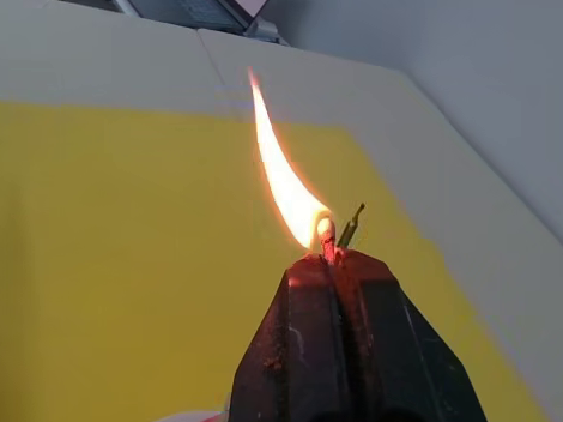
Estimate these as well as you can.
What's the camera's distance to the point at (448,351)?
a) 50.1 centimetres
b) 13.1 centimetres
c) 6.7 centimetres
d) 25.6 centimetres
c
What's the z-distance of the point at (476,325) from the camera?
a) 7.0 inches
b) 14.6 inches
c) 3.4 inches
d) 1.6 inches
b
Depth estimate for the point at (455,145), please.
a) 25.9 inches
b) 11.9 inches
a
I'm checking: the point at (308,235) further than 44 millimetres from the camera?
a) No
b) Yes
b
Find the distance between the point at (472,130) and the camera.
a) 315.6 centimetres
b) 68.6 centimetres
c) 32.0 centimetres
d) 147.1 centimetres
b
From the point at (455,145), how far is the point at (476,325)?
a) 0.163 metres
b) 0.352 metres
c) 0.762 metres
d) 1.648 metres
b
